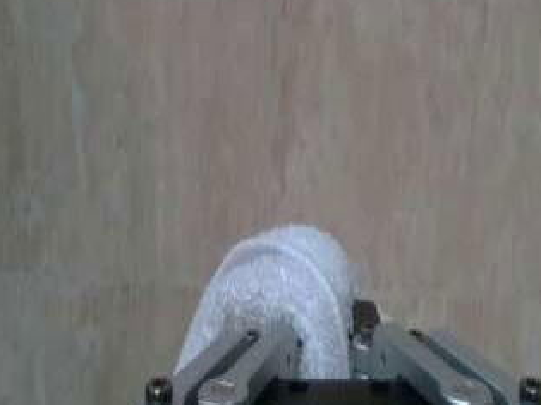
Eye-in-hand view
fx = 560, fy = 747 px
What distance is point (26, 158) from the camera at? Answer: Approx. 32.6 cm.
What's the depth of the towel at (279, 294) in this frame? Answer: Approx. 17.4 cm.
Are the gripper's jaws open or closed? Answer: They look open.
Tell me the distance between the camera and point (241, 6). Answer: Approx. 30.1 cm.
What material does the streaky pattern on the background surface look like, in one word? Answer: Wood
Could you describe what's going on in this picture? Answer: A metal gripper at the bottom of the view is at a folded or rolled white cloth that looks like a towel. Beneath it is a pale, brownish surface with a wood-like grain, and the rest of that surface is bare. The image is somewhat blurry.
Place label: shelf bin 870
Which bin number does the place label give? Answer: The label gives bin number 870.
